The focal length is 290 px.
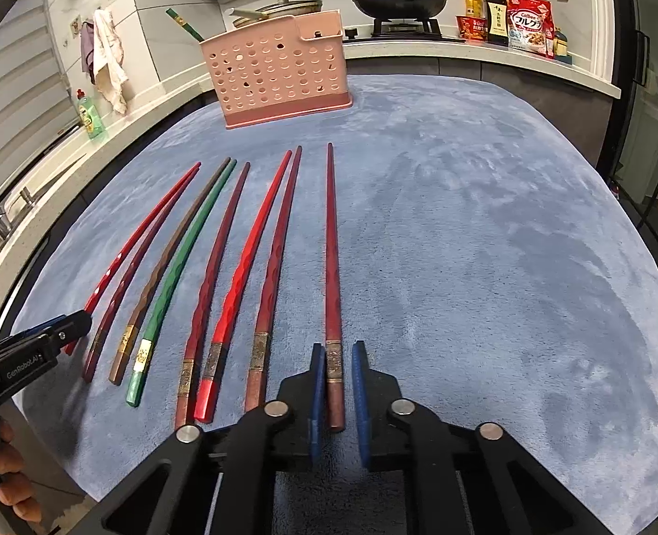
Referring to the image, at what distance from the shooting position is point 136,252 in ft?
0.68

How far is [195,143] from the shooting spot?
14.01 inches

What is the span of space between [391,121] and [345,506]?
0.33 metres

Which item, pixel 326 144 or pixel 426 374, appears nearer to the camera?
pixel 426 374

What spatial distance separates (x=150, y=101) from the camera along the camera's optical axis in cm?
69.2

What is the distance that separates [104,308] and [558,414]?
0.953 ft

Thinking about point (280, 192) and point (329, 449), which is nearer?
point (329, 449)

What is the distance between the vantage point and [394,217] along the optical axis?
178mm

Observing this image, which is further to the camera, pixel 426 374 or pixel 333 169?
pixel 333 169

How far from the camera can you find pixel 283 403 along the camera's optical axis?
3.01 inches

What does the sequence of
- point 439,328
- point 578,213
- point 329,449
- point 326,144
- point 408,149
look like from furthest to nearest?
1. point 326,144
2. point 408,149
3. point 578,213
4. point 439,328
5. point 329,449

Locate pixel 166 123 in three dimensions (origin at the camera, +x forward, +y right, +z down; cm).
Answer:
(57.4, -41.1, -36.8)

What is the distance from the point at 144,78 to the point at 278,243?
955 mm

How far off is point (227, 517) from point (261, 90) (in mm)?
410

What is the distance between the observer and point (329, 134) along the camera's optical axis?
0.28m

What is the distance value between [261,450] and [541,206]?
0.22 meters

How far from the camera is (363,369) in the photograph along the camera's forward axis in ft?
0.33

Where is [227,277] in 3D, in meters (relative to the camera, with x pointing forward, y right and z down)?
(0.166, -0.061, 0.006)

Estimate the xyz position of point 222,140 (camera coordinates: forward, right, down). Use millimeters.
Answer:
(336, -140, -169)

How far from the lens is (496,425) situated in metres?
0.06

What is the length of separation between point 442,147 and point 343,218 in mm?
133

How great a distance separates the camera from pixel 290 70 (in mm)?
300

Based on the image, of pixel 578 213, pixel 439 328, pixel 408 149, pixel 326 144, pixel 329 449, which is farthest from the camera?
pixel 326 144
